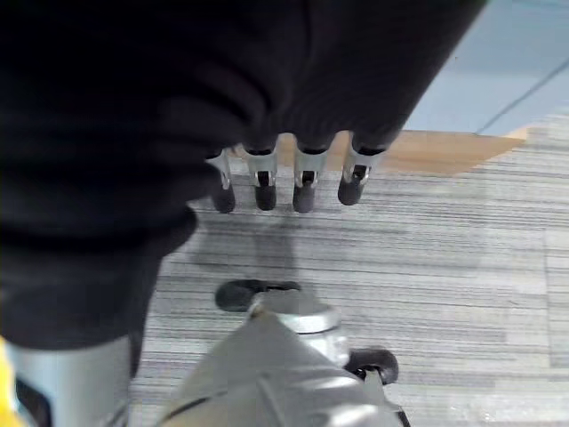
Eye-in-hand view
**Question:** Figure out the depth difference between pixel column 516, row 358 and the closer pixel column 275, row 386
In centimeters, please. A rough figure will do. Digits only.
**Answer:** 42

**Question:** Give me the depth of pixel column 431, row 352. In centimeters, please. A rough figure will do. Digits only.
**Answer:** 59

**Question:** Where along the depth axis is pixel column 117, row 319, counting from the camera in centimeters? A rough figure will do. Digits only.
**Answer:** 7

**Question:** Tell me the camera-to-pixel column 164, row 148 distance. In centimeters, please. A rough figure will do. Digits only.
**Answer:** 6

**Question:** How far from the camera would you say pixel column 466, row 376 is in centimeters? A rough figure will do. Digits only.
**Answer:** 59

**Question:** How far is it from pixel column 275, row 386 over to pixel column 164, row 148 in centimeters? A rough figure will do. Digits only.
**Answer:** 15

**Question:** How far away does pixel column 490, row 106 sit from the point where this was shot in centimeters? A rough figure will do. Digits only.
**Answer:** 39

